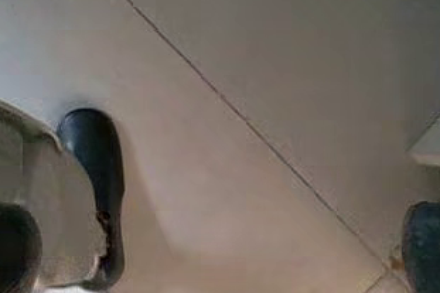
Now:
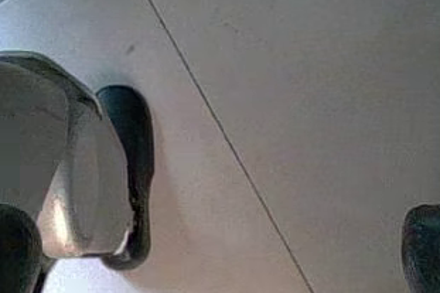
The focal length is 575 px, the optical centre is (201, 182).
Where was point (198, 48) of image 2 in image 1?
out of view
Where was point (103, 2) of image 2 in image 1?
out of view
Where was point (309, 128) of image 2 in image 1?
[259, 25]
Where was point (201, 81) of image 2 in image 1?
[143, 8]
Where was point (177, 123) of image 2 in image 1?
[132, 56]
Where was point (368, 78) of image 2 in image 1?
out of view
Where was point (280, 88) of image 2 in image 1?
out of view
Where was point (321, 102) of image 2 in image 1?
out of view
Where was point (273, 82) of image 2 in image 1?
out of view
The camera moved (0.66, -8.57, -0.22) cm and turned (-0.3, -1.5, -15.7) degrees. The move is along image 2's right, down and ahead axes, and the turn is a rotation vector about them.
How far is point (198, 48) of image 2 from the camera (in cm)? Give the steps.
Same point in image 1: out of view, so can't triangulate
Depth ≈ 58.9 cm
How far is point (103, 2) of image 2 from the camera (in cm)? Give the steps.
Same point in image 1: out of view, so can't triangulate
Depth ≈ 58.4 cm
